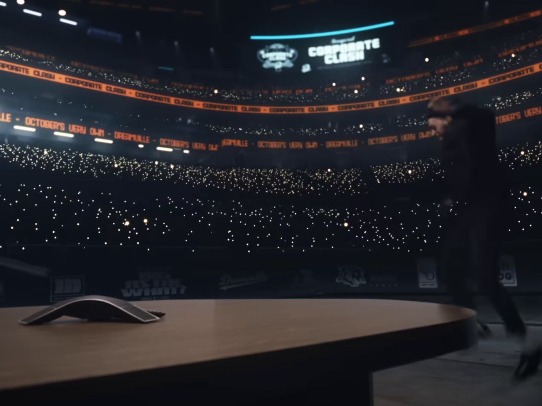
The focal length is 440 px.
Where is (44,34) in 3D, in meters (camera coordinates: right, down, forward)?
(-7.61, -5.69, 14.09)

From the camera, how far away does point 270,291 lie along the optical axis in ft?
29.0

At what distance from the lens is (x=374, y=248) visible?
973 centimetres

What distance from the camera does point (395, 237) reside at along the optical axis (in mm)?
10639

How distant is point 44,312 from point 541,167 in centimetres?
1168

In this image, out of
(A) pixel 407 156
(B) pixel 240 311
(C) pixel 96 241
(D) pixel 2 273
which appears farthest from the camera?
(A) pixel 407 156

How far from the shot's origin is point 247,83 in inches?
702

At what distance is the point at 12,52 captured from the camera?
12.0 meters

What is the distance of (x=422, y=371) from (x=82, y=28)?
53.0 feet

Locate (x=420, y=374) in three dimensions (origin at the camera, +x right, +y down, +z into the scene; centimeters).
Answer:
(84, 98, 255)

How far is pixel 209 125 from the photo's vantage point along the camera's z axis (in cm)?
1516

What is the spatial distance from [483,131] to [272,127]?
14.3m

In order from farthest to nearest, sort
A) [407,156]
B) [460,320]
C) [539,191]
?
[407,156] → [539,191] → [460,320]

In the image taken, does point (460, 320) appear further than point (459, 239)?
No

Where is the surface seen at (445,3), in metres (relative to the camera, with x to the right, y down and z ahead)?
(6.81, -7.84, 17.80)

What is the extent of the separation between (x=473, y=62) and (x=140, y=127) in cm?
1143

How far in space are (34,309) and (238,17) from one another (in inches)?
728

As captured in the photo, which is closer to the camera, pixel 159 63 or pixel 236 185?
pixel 236 185

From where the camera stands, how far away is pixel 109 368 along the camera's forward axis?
0.33m

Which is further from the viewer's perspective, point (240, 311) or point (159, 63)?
point (159, 63)

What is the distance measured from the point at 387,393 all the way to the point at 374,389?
85 millimetres

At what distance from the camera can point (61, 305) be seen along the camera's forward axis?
2.40 feet

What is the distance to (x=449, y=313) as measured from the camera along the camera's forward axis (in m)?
0.74
